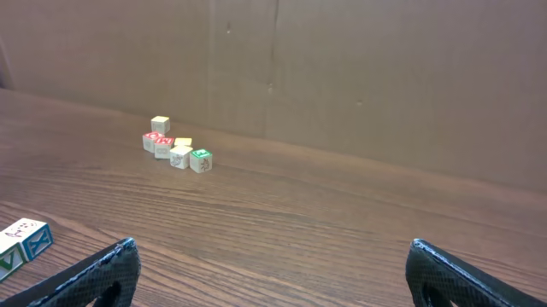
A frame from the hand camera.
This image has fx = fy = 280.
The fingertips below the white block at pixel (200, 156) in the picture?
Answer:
Yes.
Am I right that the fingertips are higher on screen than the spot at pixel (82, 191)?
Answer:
No.
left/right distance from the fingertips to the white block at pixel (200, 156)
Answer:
Left 12.4 centimetres.
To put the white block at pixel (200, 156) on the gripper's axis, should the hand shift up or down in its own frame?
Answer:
Down.
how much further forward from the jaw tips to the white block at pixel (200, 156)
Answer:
35.8 centimetres.
